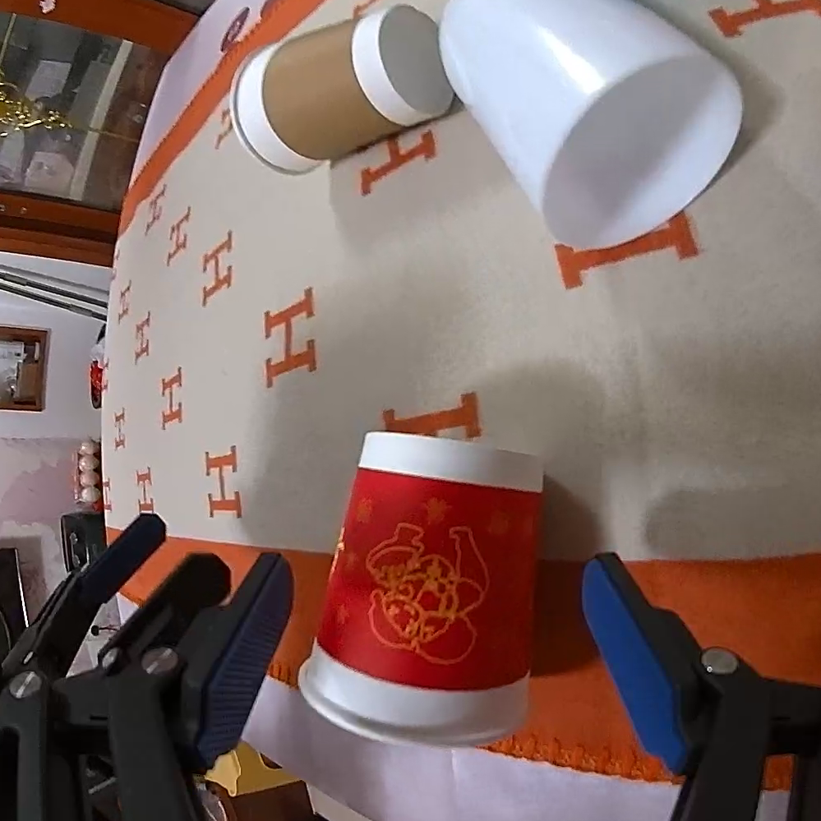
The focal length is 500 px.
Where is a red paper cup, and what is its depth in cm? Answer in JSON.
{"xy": [424, 638], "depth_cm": 11.3}
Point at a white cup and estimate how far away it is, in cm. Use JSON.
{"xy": [611, 118], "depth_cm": 9.1}
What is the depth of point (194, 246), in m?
0.348
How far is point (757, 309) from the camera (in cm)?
11.4
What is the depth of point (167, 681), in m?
0.071
